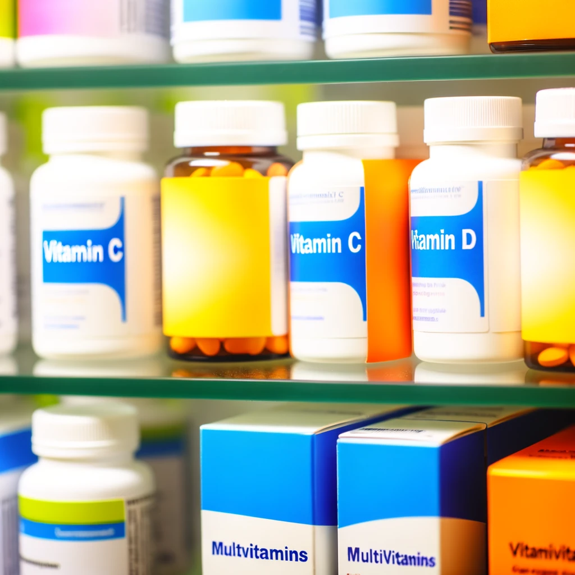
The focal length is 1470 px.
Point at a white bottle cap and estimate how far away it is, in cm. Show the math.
Location: (230, 123)
Endpoints: (176, 124), (285, 123)
Size in pixels = sqrt((285 - 176)^2 + (124 - 123)^2) = 109 px
True size: about 4.6 cm
Distance = focal length * true size / size in pixels = 1470 * 4.6 / 109 = 62.0 cm
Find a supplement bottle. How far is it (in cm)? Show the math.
Location: (468, 232)
Endpoints: (463, 361), (473, 96)
Size in pixels = sqrt((473 - 463)^2 + (361 - 96)^2) = 265 px
True size: about 10.5 cm
Distance = focal length * true size / size in pixels = 1470 * 10.5 / 265 = 58.2 cm
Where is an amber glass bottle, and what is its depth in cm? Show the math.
Location: (231, 234)
Endpoints: (224, 359), (229, 103)
Size in pixels = sqrt((229 - 224)^2 + (359 - 103)^2) = 256 px
True size: about 10.7 cm
Distance = focal length * true size / size in pixels = 1470 * 10.7 / 256 = 61.4 cm
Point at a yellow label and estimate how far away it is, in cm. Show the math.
Location: (217, 257)
Endpoints: (213, 177), (219, 337)
Size in pixels = sqrt((219 - 213)^2 + (337 - 177)^2) = 160 px
True size: about 6.7 cm
Distance = focal length * true size / size in pixels = 1470 * 6.7 / 160 = 61.6 cm
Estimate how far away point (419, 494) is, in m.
0.571
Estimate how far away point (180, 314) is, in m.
0.620
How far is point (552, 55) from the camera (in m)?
0.562
